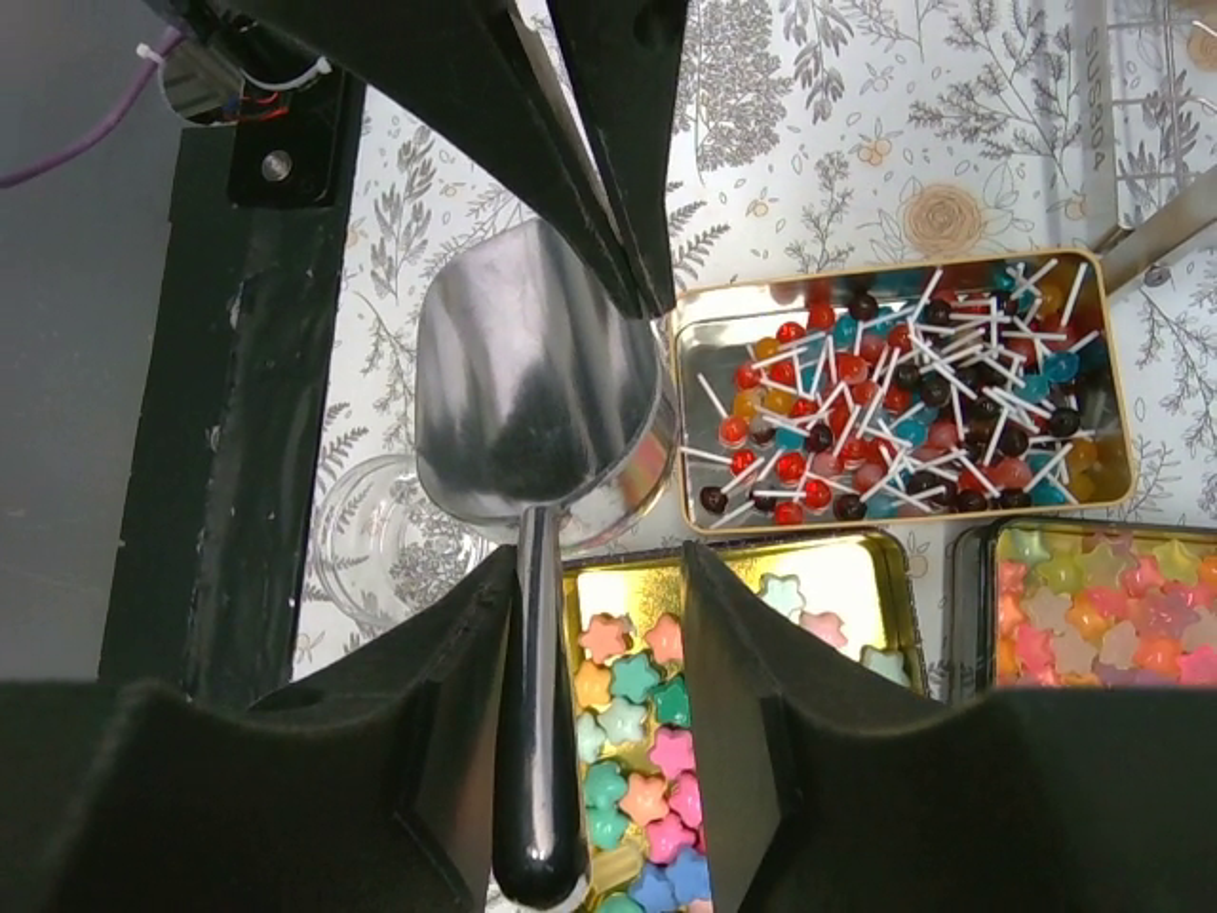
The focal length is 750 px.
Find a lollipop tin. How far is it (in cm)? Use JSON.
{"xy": [953, 388], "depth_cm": 34.4}
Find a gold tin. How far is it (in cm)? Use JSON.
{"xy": [715, 322], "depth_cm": 39.4}
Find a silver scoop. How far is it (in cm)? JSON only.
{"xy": [542, 404], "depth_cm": 15.9}
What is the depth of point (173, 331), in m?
0.455
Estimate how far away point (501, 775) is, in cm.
10.6
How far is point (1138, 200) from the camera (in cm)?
36.9
